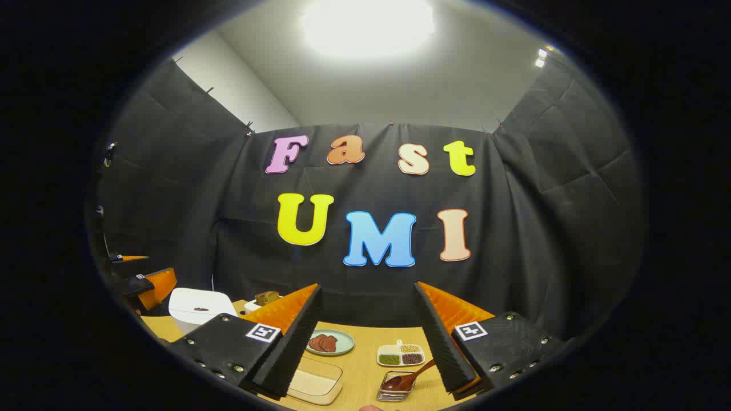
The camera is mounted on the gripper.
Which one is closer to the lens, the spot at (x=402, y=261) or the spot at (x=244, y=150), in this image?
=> the spot at (x=402, y=261)
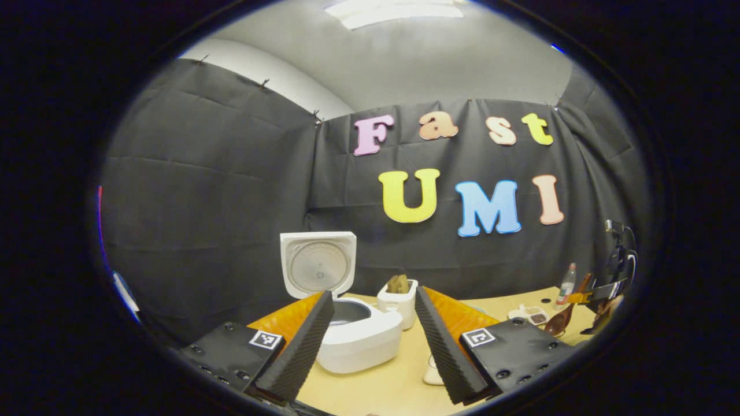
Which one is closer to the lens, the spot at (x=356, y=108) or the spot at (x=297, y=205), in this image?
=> the spot at (x=297, y=205)
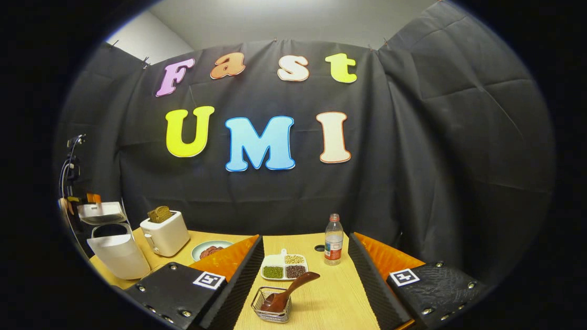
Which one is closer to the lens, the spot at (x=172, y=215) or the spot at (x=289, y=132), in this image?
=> the spot at (x=172, y=215)
